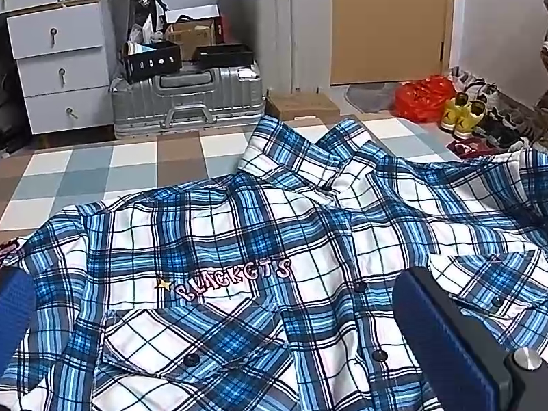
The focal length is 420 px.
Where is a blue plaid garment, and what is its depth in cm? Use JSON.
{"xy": [218, 392], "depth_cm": 24.9}
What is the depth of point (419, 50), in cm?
212.0
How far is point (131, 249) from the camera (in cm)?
39.3
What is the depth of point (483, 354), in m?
0.065
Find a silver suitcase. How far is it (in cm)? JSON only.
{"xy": [187, 100], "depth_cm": 129.6}
